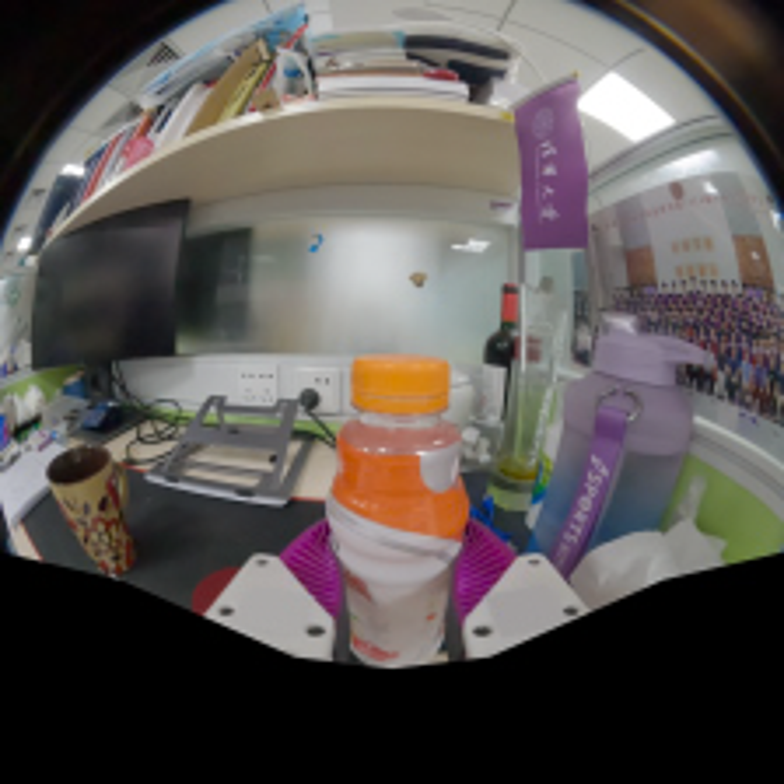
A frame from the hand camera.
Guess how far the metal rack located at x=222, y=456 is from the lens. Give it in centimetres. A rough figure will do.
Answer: 43 cm.
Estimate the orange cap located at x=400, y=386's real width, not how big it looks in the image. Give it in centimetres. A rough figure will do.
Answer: 2 cm.
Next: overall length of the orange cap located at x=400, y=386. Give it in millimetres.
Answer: 32 mm.
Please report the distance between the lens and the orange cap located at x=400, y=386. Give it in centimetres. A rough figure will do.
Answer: 9 cm.
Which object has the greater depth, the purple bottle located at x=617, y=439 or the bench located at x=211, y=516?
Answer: The bench.
